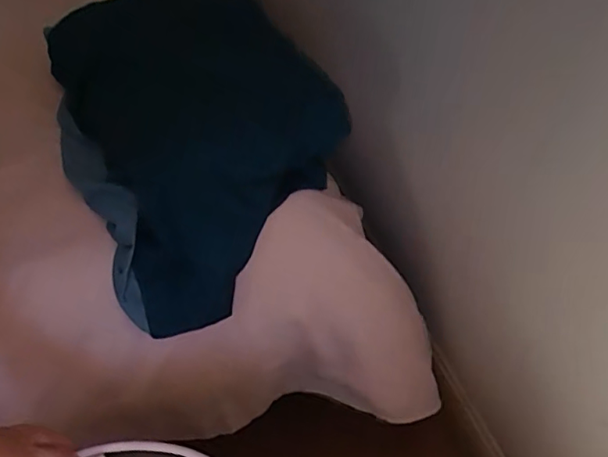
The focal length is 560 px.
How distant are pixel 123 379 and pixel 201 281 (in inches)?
6.35

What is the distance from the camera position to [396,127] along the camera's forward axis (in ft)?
2.880

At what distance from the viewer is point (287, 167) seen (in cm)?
69.9

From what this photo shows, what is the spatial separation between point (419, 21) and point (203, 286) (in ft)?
1.369

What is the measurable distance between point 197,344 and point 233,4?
47.7 cm

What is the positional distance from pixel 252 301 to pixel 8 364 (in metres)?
0.306

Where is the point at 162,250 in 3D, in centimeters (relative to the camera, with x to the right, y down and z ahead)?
(-16.7, 2.6, 65.3)

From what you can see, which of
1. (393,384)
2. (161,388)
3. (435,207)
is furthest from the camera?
(435,207)

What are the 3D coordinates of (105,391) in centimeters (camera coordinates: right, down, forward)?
(-24.7, 20.3, 68.3)

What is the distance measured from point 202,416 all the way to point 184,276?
20.9 centimetres

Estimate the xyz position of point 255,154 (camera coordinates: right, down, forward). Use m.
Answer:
(-0.061, -0.093, 0.706)

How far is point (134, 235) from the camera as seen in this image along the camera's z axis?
24.80 inches

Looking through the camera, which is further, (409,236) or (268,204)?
(409,236)

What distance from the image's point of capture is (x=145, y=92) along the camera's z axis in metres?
0.761

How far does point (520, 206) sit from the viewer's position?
77.9cm

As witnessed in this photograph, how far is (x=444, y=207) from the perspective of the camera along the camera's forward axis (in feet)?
2.855

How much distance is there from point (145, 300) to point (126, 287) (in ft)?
0.094

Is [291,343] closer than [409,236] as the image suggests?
Yes

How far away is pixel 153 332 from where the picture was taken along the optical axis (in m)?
0.657

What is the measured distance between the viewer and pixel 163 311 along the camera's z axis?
2.173ft

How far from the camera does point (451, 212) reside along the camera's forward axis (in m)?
0.866

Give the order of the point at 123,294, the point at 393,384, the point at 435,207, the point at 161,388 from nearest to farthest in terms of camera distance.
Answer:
the point at 123,294, the point at 161,388, the point at 393,384, the point at 435,207

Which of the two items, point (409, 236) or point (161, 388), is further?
point (409, 236)
